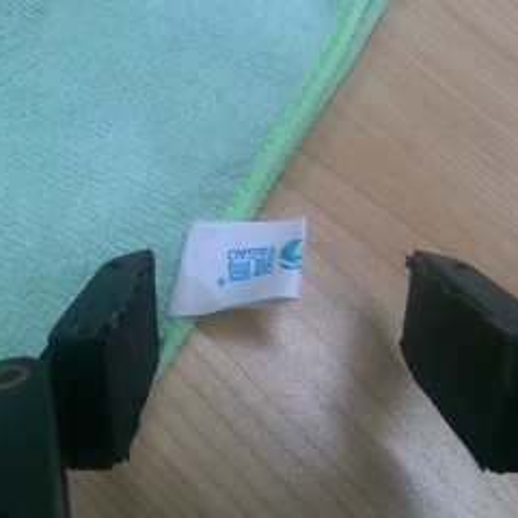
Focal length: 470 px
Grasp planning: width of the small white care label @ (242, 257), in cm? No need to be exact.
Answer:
2 cm
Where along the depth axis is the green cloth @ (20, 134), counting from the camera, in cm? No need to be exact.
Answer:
13 cm
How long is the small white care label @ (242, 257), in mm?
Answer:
29 mm
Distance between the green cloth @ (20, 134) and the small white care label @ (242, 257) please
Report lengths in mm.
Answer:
72 mm
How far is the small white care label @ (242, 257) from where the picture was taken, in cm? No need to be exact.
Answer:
11 cm
